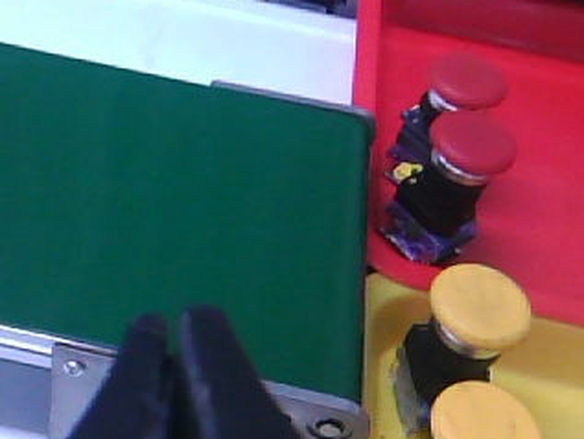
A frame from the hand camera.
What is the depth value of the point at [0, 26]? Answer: 20.6 in
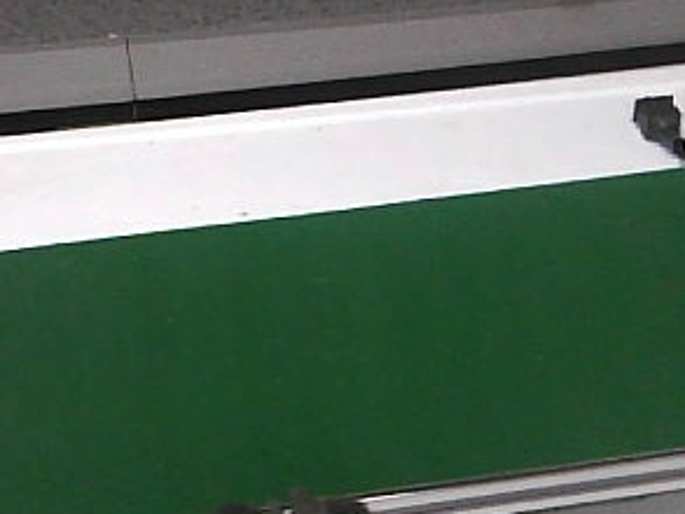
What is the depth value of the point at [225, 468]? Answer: 15.4 in
